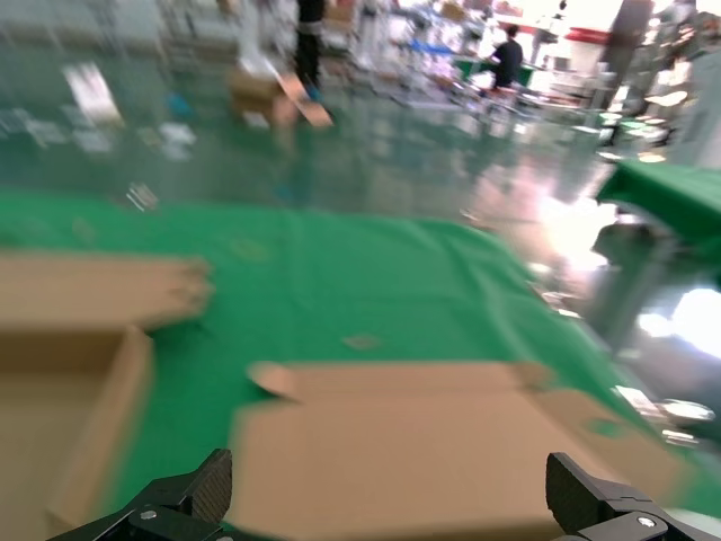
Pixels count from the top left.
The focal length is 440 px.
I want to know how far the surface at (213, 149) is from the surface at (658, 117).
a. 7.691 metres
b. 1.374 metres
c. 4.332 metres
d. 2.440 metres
c
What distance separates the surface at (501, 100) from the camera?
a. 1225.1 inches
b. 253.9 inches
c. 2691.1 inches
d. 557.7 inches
b
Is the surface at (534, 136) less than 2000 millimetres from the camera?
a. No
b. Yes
a
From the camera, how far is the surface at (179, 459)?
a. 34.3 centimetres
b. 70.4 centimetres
a
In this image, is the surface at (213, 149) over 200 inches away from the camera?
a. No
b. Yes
a
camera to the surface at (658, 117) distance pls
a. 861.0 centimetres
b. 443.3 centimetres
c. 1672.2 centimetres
b
